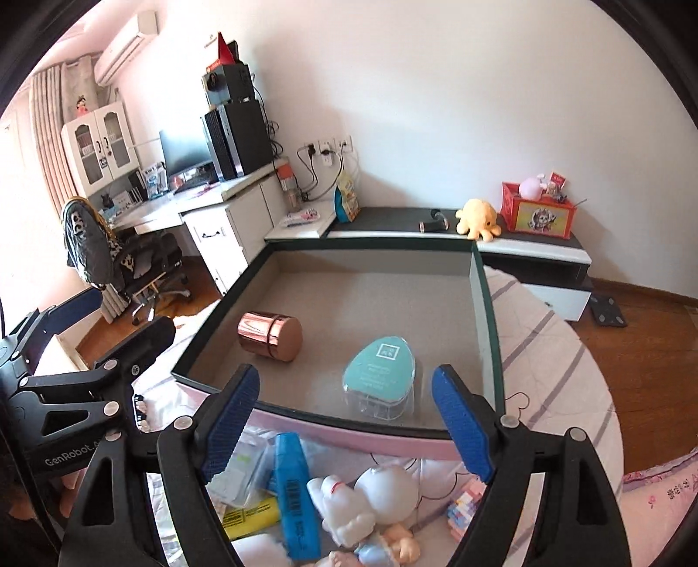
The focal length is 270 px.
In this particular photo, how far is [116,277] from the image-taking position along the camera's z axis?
1.214 metres

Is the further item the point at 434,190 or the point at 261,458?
the point at 434,190

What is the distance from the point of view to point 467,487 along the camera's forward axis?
0.482 ft

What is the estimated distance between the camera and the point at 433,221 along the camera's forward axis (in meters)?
1.033

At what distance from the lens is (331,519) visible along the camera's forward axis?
0.388ft

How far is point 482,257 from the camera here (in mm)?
945

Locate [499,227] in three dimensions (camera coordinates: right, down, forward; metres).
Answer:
(0.641, -0.293, 0.951)

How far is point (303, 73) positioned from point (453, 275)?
1.277m

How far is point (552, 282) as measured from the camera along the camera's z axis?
2.810ft

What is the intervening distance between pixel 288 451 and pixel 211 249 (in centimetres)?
118.1

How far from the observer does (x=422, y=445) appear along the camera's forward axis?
153 mm

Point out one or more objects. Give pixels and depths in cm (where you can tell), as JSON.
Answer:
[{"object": "tray", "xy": [478, 305]}, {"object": "copper jar", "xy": [271, 336], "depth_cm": 24.3}, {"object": "bed", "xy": [554, 349], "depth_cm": 21.3}]

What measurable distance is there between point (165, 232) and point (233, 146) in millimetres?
976

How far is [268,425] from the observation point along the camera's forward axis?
0.202m

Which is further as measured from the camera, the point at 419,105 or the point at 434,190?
the point at 434,190

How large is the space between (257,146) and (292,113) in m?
0.258

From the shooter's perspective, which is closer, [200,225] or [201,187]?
[200,225]

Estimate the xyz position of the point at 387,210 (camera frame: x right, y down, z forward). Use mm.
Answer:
(218, -438, 1282)
